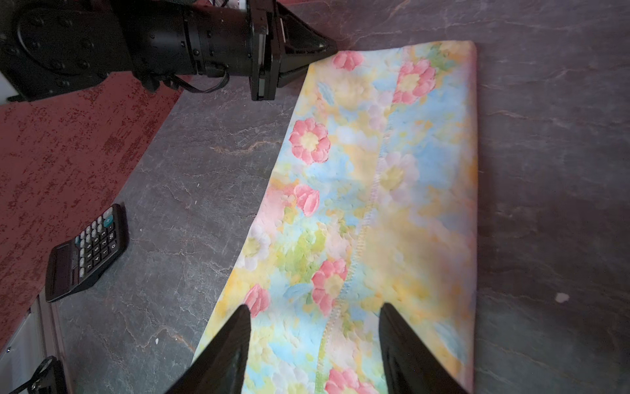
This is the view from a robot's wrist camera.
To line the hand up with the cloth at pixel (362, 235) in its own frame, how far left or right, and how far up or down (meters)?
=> right 0.043 meters, down 0.029 meters
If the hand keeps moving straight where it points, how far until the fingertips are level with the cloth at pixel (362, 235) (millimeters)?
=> about 94 millimeters
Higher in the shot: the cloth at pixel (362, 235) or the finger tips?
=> the cloth at pixel (362, 235)
